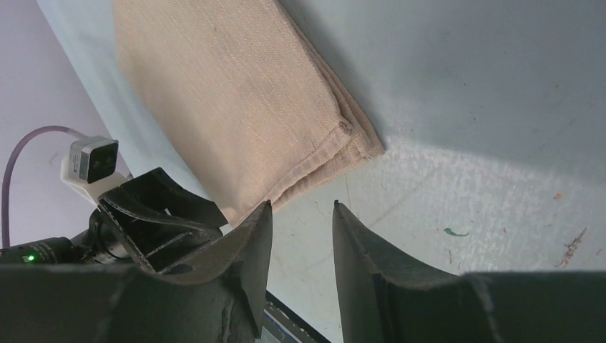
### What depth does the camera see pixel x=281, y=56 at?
about 174 millimeters

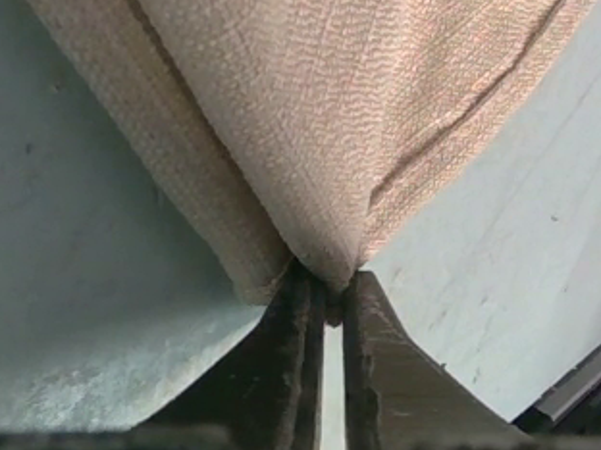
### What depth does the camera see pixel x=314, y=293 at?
about 130 millimeters

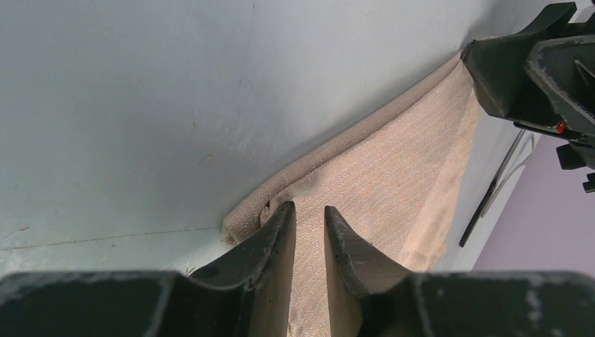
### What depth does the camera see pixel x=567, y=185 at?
about 665 millimeters

